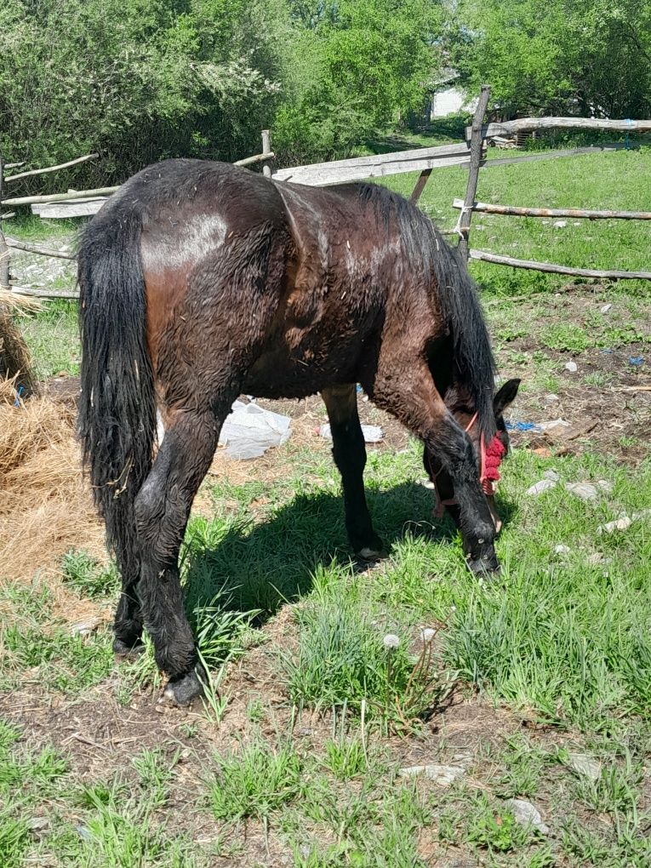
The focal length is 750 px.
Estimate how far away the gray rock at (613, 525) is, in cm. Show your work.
Opposite edges: (598, 531), (631, 519)
True size ≈ 19.3 cm
Size in pixels = √((631 - 598)² + (531 - 519)²) = 35 px
Depth = focal length · true size / size in pixels = 750 · 19.3 / 35 = 413.6 cm
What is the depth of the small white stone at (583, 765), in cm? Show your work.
Opposite edges: (569, 757), (601, 774)
True size ≈ 12.6 cm
Size in pixels = √((601 - 569)² + (774 - 757)²) = 36 px
Depth = focal length · true size / size in pixels = 750 · 12.6 / 36 = 262.5 cm
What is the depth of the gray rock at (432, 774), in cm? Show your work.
Opposite edges: (399, 770), (460, 777)
True size ≈ 21.3 cm
Size in pixels = √((460 - 399)² + (777 - 770)²) = 61 px
Depth = focal length · true size / size in pixels = 750 · 21.3 / 61 = 261.9 cm
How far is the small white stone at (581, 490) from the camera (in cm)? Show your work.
Opposite edges: (566, 489), (598, 492)
True size ≈ 19.8 cm
Size in pixels = √((598 - 566)² + (492 - 489)²) = 32 px
Depth = focal length · true size / size in pixels = 750 · 19.8 / 32 = 464.1 cm
